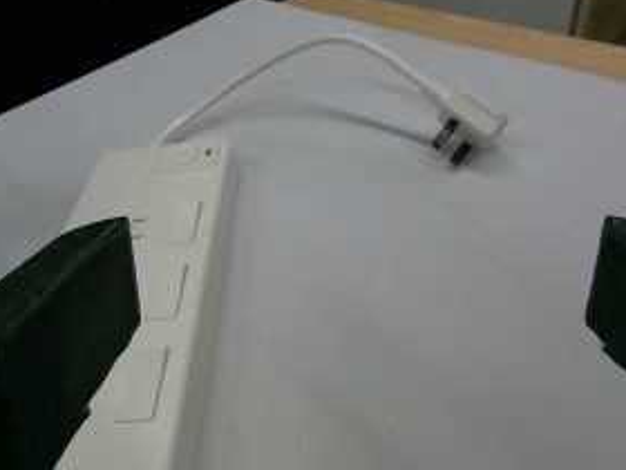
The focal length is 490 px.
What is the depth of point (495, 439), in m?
0.174
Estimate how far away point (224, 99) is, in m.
0.390
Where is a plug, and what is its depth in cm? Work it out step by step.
Pixel: (472, 117)
Edge pixels: (441, 106), (489, 147)
Size in the image = sqrt((489 - 441)^2 + (147 - 106)^2) = 63 px
Real size ≈ 3.5 cm
Depth = focal length * real size / size in the image = 490 * 3.5 / 63 = 27.2 cm
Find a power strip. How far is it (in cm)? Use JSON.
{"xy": [166, 184], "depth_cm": 27.4}
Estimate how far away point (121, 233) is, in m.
0.086
